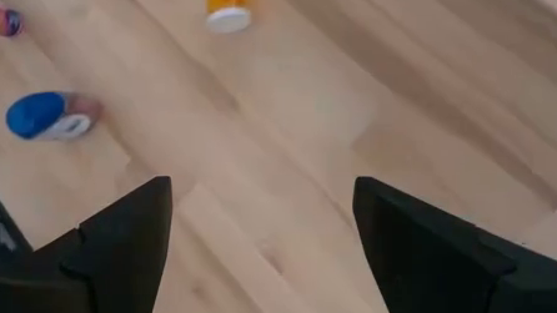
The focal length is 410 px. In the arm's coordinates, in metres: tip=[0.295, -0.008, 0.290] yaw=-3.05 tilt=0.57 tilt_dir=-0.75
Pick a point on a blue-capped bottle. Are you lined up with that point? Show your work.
Blue-capped bottle: at (53, 115)
Going straight down, the gripper lands at: (365, 158)
Gap right in the picture ≈ -0.308 m
Gap up in the picture ≈ 0.043 m
Picture right, in the arm's axes = (cos(yaw), sin(yaw)) = (cos(-3.05), sin(-3.05)) = (-0.996, -0.091)
Picture up, in the arm's axes = (-sin(yaw), cos(yaw)) = (0.091, -0.996)
Move = gap right * picture right + gap up * picture up = -0.308 * (-0.996, -0.091) + 0.043 * (0.091, -0.996) = (0.311, -0.015) m
New position = tip + move = (0.295, -0.008) + (0.311, -0.015) = (0.606, -0.023) m
Length of the move = sqrt(0.311^2 + (-0.015)^2) = 0.311 m
Lined up (within 0.02 m)? 0.311 >= 0.02, so no
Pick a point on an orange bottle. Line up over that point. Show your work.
Orange bottle: at (227, 8)
Going straight down, the gripper lands at: (365, 158)
Gap right in the picture ≈ -0.120 m
Gap up in the picture ≈ 0.145 m
Picture right, in the arm's axes = (cos(yaw), sin(yaw)) = (cos(-3.05), sin(-3.05)) = (-0.996, -0.091)
Picture up, in the arm's axes = (-sin(yaw), cos(yaw)) = (0.091, -0.996)
Move = gap right * picture right + gap up * picture up = -0.120 * (-0.996, -0.091) + 0.145 * (0.091, -0.996) = (0.133, -0.134) m
New position = tip + move = (0.295, -0.008) + (0.133, -0.134) = (0.428, -0.142) m
Length of the move = sqrt(0.133^2 + (-0.134)^2) = 0.189 m
Lined up to begin with (within 0.02 m)? 0.189 >= 0.02, so no
